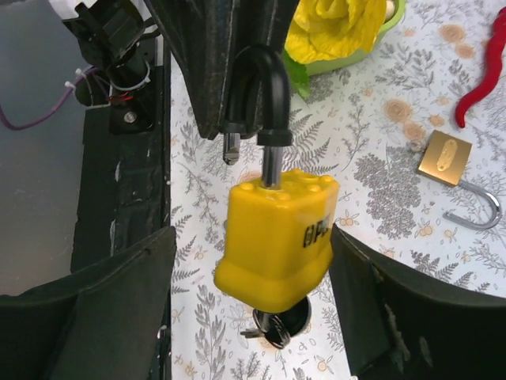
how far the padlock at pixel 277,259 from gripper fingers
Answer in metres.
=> About 0.061 m.
